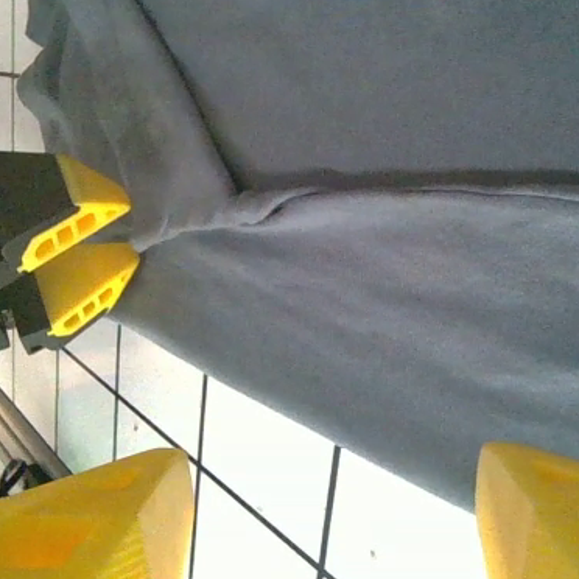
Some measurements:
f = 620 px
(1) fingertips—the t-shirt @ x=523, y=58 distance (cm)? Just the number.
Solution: 14.7
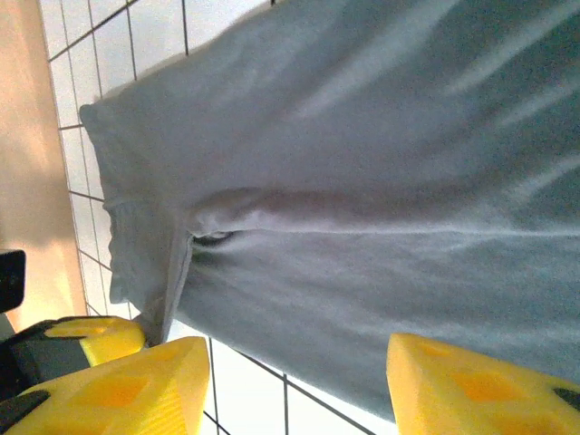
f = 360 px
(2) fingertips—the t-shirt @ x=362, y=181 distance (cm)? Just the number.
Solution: 11.1
